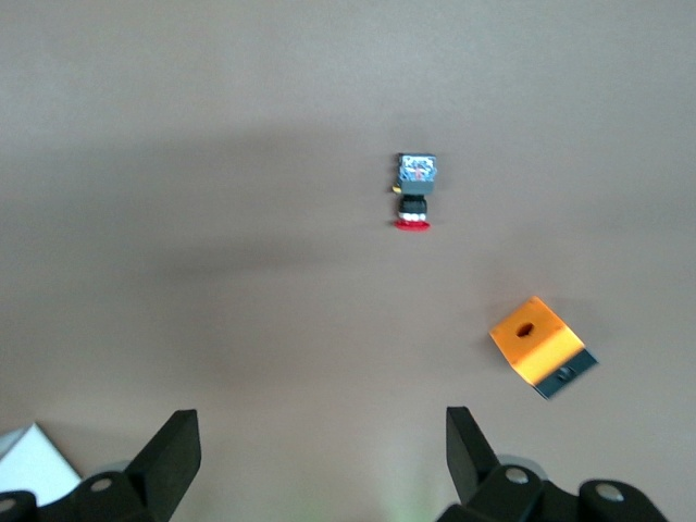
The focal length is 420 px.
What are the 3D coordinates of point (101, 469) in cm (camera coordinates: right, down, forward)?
(-33.7, 28.0, 56.4)

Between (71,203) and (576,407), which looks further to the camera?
(576,407)

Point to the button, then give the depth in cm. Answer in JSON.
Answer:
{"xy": [415, 190], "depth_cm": 42.3}

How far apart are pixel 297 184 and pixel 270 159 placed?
3.7 cm

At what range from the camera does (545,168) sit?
441 millimetres

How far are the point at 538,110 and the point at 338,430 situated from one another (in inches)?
17.65

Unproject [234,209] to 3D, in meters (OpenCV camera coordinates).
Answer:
(-0.123, -0.056, 0.445)

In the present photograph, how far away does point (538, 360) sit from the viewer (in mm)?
441

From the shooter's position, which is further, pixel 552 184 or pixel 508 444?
pixel 508 444

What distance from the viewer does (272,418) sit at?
1.787 ft

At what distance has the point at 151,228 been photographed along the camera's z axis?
449mm

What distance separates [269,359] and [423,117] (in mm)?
327

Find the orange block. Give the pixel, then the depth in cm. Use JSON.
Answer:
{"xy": [542, 346], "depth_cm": 43.7}

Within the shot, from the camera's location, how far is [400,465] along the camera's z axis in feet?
1.913

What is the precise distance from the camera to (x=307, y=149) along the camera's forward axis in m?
0.426

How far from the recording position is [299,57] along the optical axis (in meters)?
0.395

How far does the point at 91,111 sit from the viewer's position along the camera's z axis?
40.5cm

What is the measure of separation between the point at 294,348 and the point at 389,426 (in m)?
0.173
